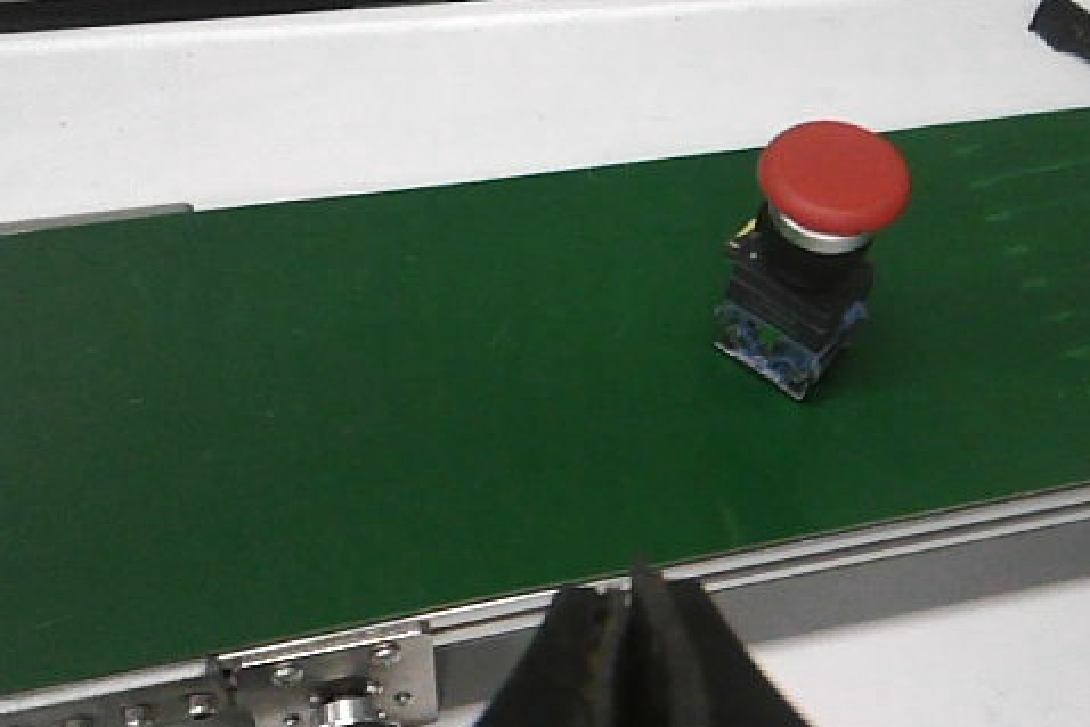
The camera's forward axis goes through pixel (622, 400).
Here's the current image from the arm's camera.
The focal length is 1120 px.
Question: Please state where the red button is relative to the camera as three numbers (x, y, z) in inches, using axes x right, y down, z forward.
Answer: (2.0, -2.1, 10.7)

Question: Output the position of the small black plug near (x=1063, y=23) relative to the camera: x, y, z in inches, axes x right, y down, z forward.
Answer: (8.4, -7.2, 21.4)

